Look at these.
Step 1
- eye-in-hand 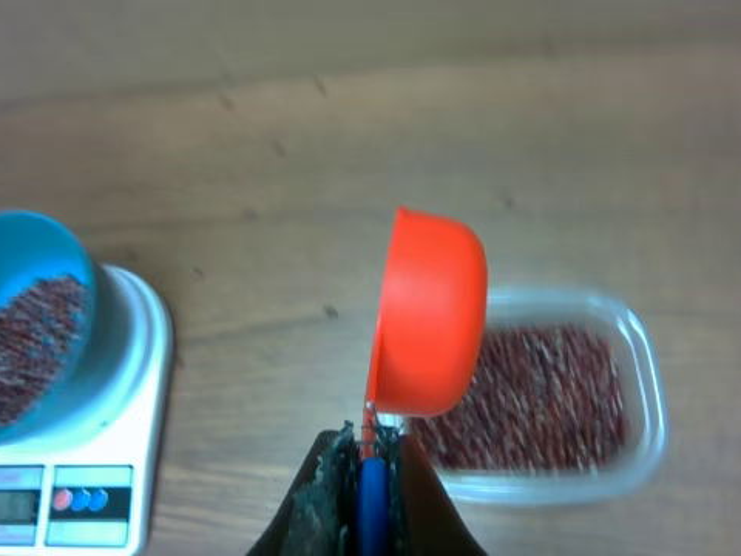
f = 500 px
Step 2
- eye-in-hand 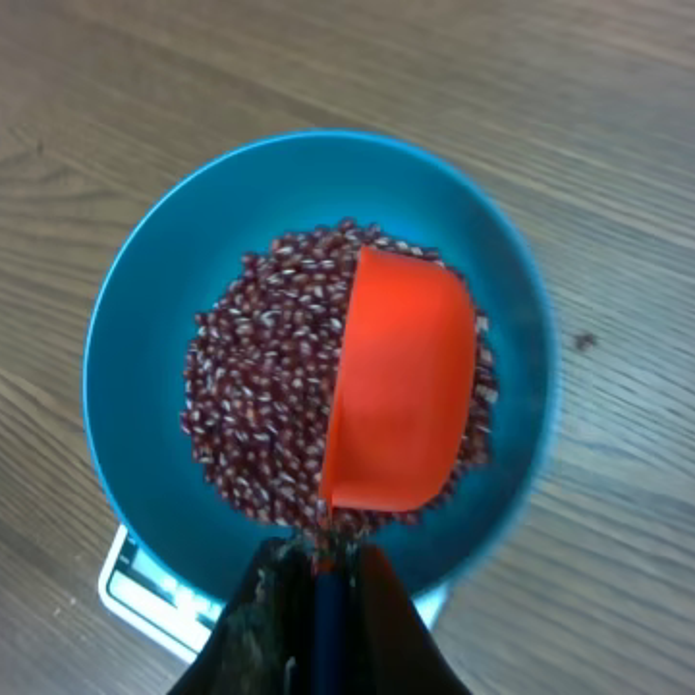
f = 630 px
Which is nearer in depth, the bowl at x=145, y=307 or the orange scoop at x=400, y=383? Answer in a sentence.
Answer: Out of the bowl at x=145, y=307 and the orange scoop at x=400, y=383, closest to the camera is the orange scoop.
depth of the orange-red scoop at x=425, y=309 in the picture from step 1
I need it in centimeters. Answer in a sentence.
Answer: The distance from the camera to the orange-red scoop at x=425, y=309 in the picture from step 1 is 12.8 cm.
